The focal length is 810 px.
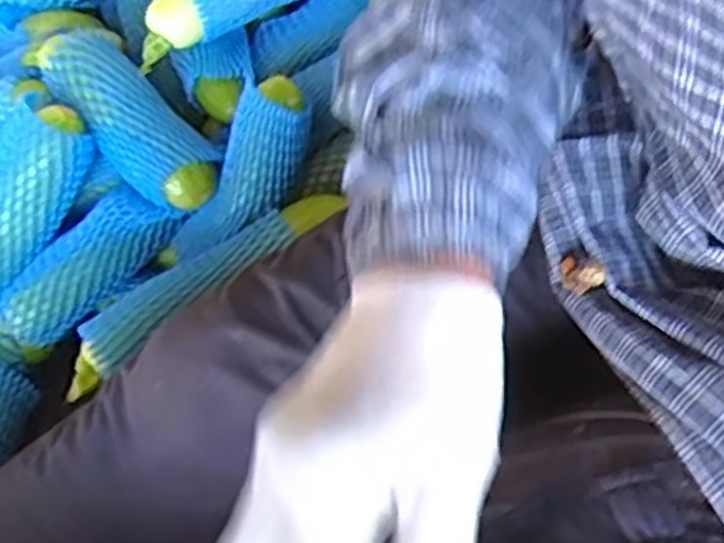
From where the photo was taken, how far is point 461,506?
0.907 ft

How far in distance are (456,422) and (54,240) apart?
528 mm

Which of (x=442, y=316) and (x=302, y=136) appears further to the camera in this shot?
(x=302, y=136)

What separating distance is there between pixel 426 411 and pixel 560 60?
174mm

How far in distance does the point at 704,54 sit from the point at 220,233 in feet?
1.633

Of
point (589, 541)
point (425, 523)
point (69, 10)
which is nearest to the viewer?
point (425, 523)

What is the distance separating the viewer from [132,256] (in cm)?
72.4

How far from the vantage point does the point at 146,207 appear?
698 mm

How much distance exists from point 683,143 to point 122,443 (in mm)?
327

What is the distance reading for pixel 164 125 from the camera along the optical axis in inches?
27.28

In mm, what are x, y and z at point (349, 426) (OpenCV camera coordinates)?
(-3, 51, 273)

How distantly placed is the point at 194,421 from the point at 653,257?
0.259m

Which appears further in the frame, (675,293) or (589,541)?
(675,293)

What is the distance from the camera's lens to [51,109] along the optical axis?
2.295 ft

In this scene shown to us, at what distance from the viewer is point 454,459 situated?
0.281 meters

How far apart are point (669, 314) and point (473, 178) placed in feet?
0.461

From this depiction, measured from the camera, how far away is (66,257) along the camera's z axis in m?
0.709

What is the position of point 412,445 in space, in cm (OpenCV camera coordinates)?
(1.8, 5.8, 27.7)

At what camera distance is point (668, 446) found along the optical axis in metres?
0.356

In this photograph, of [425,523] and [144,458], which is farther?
[144,458]

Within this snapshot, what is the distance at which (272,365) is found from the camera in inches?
17.13

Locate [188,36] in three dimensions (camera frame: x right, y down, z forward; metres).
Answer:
(-0.143, -0.202, 0.722)

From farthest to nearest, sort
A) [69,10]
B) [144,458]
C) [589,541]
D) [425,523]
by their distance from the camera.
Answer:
1. [69,10]
2. [144,458]
3. [589,541]
4. [425,523]
